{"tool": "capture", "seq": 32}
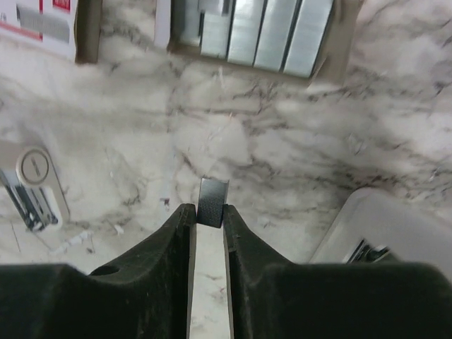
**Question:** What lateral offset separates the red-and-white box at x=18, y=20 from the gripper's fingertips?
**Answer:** Left 0.091 m.

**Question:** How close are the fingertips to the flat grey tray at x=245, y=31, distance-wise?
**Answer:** 0.082 m.

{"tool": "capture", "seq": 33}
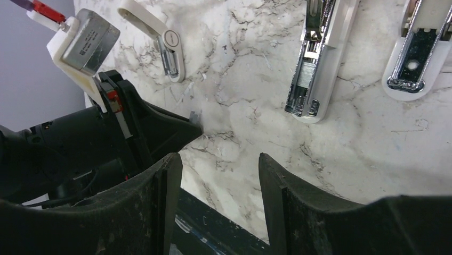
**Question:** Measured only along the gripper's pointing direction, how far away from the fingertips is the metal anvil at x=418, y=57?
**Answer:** 0.035 m.

